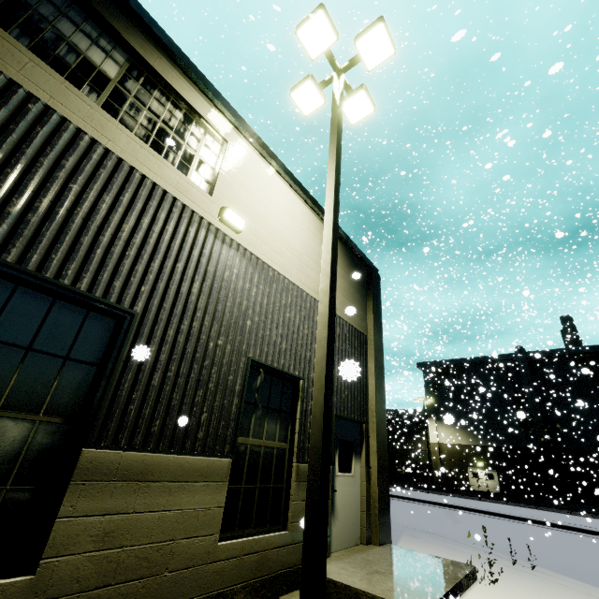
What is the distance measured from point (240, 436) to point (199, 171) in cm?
459

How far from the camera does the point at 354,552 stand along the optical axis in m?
6.04

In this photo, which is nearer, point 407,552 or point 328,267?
point 328,267

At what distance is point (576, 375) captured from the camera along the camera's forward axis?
34031mm

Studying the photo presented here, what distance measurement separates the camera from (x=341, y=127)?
5953 millimetres

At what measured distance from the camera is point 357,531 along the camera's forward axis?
263 inches

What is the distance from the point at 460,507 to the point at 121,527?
2154cm

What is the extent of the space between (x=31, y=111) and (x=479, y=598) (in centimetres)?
939

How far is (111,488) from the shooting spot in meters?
3.17

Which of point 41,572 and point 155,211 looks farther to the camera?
point 155,211

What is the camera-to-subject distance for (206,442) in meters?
4.14

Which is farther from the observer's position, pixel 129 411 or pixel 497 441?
pixel 497 441

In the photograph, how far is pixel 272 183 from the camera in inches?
269

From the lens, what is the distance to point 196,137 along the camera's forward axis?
547 centimetres

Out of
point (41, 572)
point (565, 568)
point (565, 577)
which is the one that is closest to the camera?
point (41, 572)

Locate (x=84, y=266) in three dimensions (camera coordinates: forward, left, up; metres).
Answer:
(3.43, 2.46, 0.38)

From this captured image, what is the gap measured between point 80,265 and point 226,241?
7.62 feet

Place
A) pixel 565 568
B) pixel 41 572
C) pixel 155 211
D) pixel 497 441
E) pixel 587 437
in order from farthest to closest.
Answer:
pixel 497 441
pixel 587 437
pixel 565 568
pixel 155 211
pixel 41 572

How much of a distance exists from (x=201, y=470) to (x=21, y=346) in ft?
8.32

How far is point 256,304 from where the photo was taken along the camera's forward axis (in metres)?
5.55

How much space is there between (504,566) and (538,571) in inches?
27.5

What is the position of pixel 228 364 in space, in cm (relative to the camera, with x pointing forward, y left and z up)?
(474, 112, -103)

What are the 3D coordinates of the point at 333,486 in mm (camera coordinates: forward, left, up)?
(6379, -728, -3977)
